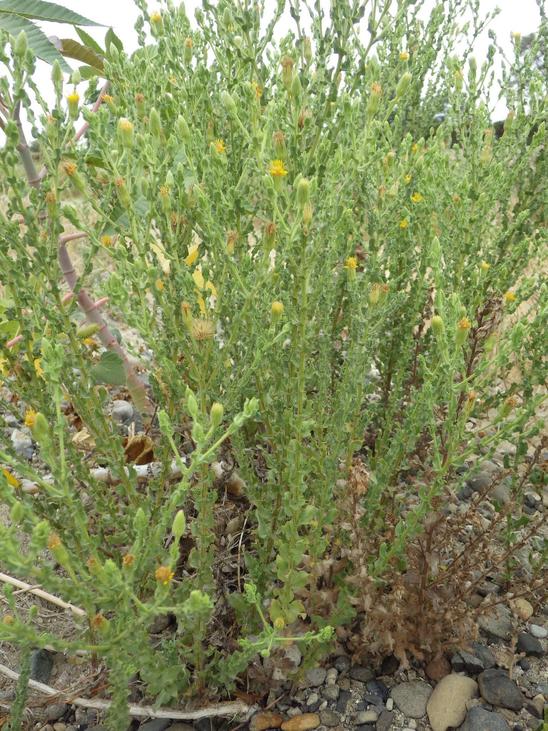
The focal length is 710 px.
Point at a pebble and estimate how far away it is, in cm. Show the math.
Location: (500, 689)
Edge pixels: (479, 674), (522, 706)
Size in pixels = √((522 - 479)² + (706 - 674)²) = 54 px
Physical size ≈ 4.1 cm
Distance = focal length × physical size / size in pixels = 710 × 4.1 / 54 = 53.9 cm
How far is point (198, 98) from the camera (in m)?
0.55
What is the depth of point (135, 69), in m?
0.53
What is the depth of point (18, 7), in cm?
51.6
